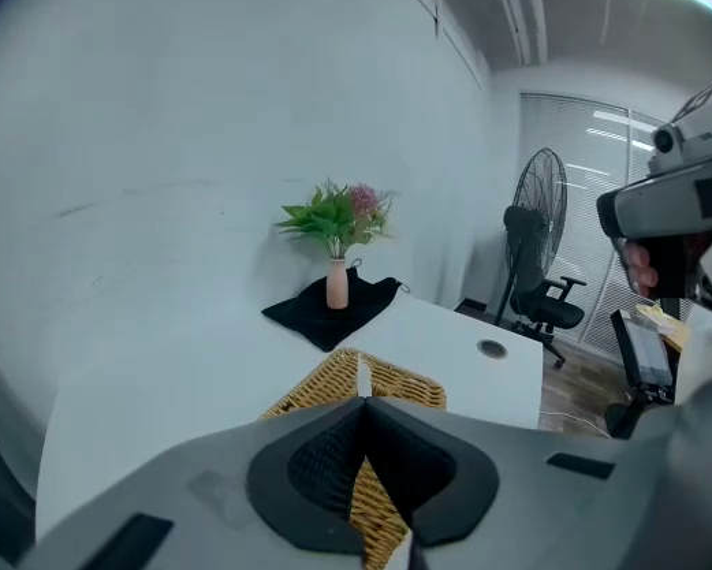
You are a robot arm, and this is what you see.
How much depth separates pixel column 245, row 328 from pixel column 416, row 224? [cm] 52.7
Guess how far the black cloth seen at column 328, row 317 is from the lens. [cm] 45.5
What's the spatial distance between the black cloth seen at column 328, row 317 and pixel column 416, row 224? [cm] 69.8
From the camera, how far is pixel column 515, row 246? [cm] 103.3
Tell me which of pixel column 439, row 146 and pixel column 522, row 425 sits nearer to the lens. pixel column 522, row 425
